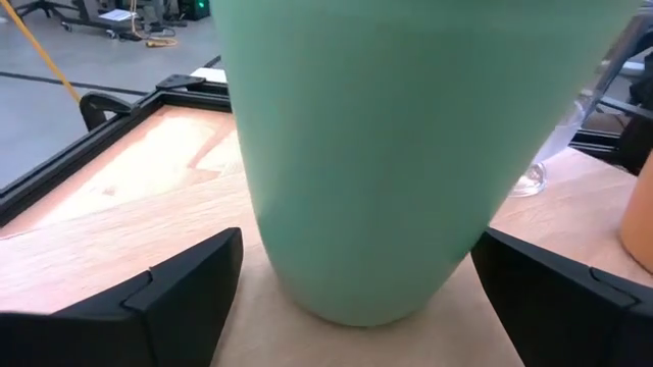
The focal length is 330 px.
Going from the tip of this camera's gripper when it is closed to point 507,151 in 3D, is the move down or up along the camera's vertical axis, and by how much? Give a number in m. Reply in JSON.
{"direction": "up", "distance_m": 0.025}

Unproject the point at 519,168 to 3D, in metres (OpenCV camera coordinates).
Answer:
(0.037, -0.003, 0.064)

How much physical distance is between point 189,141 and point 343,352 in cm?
42.7

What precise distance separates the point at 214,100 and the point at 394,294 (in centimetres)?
51.6

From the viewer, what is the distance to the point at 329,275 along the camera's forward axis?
0.265 feet

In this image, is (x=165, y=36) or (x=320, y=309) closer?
(x=320, y=309)

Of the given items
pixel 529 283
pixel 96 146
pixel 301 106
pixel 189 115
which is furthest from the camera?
pixel 189 115

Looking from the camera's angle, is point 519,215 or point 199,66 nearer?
point 519,215

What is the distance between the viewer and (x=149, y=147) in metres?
0.433

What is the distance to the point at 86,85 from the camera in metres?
2.520

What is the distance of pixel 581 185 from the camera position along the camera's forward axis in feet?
0.538

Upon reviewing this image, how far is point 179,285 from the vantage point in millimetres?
69

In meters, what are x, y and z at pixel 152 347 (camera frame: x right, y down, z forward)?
(-0.033, 0.030, 0.061)

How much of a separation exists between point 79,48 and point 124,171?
3.728m

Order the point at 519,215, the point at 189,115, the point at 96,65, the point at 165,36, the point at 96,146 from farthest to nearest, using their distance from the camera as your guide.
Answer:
the point at 165,36
the point at 96,65
the point at 189,115
the point at 96,146
the point at 519,215

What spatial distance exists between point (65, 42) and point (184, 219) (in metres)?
4.300

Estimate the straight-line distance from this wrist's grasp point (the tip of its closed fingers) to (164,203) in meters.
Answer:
0.082

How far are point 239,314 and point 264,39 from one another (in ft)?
0.256

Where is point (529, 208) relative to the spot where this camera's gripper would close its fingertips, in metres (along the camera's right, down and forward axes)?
(0.079, -0.009, 0.037)

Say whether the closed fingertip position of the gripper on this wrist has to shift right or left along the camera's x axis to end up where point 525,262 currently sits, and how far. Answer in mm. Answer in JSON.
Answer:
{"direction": "right", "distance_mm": 39}

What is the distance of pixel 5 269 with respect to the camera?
104 millimetres

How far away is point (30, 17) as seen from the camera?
3.728 metres

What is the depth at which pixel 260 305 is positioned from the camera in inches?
3.91

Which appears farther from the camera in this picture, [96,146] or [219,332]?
[96,146]

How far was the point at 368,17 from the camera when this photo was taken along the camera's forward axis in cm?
4.1

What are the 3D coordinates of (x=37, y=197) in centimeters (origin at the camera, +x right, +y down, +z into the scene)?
(-30.2, 1.1, 33.8)

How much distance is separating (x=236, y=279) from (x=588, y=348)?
88 mm
